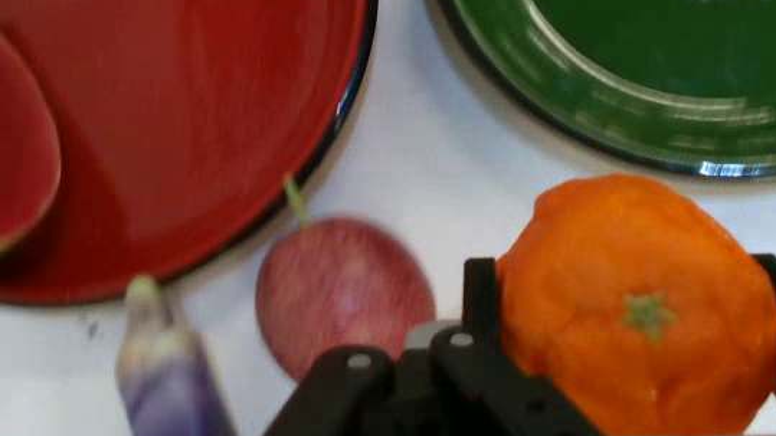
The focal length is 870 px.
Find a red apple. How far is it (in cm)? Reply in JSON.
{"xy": [341, 292], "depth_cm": 28.8}
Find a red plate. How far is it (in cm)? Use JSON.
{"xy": [187, 46], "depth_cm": 36.7}
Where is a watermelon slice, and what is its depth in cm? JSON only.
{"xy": [22, 148], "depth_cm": 34.6}
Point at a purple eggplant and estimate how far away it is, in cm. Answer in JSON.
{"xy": [176, 409], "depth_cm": 30.2}
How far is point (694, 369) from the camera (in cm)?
14.7
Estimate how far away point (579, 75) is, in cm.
34.0
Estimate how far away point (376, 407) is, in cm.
12.8
